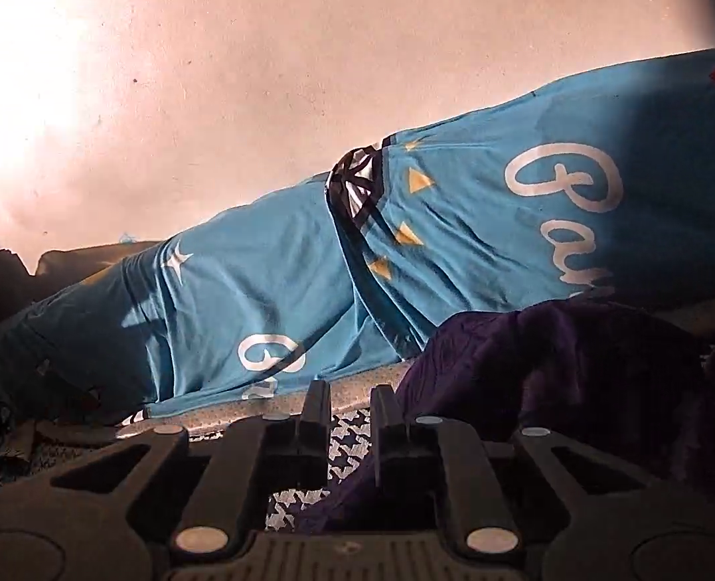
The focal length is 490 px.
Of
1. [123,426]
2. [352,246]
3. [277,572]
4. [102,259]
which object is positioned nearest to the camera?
[277,572]

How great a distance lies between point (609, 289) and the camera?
33.4 centimetres

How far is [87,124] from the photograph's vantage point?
1.677ft

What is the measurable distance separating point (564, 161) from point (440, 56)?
0.484 feet

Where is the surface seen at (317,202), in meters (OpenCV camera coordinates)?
(-0.034, -0.074, 0.409)

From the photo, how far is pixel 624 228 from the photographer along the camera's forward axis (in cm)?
31.7

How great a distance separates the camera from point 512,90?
387mm

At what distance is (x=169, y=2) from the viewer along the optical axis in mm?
413

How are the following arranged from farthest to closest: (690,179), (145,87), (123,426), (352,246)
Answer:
1. (123,426)
2. (145,87)
3. (352,246)
4. (690,179)

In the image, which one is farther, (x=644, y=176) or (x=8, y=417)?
(x=8, y=417)

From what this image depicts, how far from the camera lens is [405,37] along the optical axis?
387mm

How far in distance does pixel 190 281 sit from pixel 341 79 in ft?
0.795

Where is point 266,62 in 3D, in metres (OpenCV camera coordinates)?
(-0.085, -0.214, 0.427)

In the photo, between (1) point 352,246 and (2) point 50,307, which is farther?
(2) point 50,307

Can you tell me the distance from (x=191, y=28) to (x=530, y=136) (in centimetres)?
33.9

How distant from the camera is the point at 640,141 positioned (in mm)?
300

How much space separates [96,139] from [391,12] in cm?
37.6

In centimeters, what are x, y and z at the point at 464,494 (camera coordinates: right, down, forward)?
(1.6, 3.0, 6.8)

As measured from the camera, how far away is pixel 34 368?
2.043 ft

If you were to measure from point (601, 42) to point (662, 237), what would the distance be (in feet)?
0.568

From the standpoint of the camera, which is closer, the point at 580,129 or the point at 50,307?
the point at 580,129

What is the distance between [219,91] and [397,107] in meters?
0.180

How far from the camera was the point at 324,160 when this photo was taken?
464 millimetres
